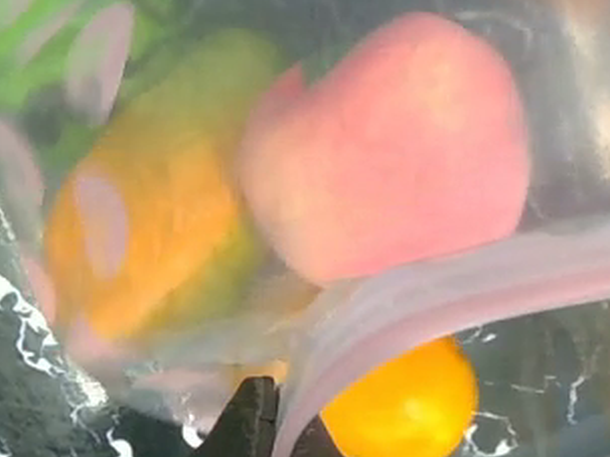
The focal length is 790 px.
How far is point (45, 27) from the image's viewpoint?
13.15 inches

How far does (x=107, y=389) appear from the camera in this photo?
35.6 cm

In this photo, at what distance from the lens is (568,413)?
0.399m

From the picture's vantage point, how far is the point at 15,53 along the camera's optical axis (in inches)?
13.03

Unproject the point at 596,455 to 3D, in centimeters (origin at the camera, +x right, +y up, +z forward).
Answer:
(15.4, -12.0, 40.7)

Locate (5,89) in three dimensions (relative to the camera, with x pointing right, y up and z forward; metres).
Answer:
(-0.125, 0.058, 0.330)

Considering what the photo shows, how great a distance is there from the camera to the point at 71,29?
1.100 feet

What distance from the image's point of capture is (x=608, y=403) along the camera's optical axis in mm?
402

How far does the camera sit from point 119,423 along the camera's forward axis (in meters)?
0.359

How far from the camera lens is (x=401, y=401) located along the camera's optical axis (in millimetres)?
215

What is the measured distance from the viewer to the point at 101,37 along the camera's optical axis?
0.335 m
